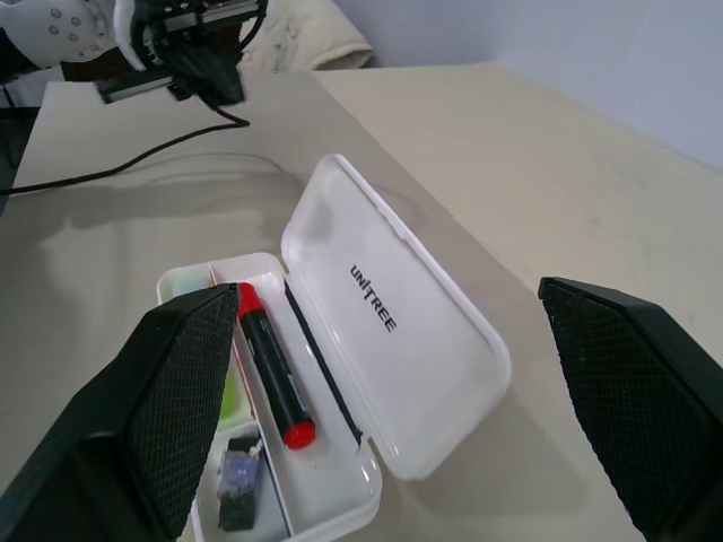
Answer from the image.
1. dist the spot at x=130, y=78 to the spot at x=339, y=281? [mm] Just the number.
182
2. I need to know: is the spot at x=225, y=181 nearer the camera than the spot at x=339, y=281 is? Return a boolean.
false
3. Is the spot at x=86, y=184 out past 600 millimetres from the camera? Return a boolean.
false
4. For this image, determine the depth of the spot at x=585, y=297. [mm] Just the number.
84
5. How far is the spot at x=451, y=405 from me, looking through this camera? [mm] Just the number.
203
